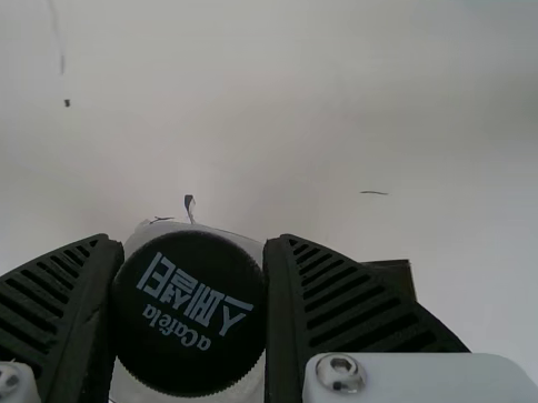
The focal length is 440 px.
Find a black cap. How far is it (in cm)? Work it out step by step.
Position in the image: (190, 290)
Endpoints: (188, 231), (188, 395)
Span in pixels = 395 − 231 = 164 px
True span ≈ 3.9 cm
Depth = focal length × true span / span in pixels = 440 × 3.9 / 164 = 10.5 cm
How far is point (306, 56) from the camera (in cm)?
38.3
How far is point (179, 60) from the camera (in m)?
0.366
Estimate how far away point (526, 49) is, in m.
0.415
